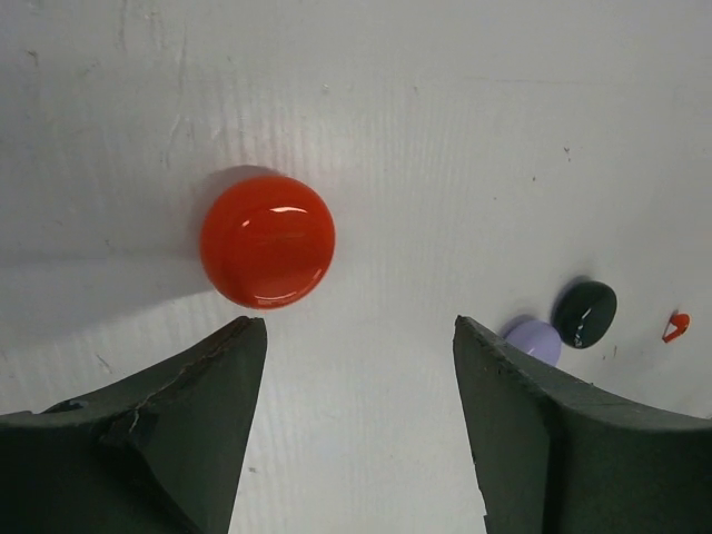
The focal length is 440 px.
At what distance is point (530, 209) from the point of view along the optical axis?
0.801 feet

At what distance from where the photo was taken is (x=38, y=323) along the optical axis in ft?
0.451

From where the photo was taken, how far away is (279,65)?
5.82 inches

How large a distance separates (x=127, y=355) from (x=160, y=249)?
41 millimetres

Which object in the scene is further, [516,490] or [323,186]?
[323,186]

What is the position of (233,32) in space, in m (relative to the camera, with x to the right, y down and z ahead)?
(-0.039, -0.076, 0.137)

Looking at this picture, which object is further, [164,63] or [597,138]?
[597,138]

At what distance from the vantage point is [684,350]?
0.468m

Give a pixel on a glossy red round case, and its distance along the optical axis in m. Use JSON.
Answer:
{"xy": [267, 240], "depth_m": 0.147}

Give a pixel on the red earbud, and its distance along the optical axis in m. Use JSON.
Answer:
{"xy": [675, 325], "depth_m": 0.414}

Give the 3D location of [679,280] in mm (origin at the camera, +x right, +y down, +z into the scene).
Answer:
(293, 9, 391)

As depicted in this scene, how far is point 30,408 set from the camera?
0.478 feet

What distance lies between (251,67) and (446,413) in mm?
223

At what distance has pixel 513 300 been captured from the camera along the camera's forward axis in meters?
0.267

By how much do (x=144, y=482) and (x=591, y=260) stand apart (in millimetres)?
303

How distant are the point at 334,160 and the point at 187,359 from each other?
0.100 m

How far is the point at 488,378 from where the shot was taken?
10.4 cm

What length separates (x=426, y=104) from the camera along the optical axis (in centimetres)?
18.4
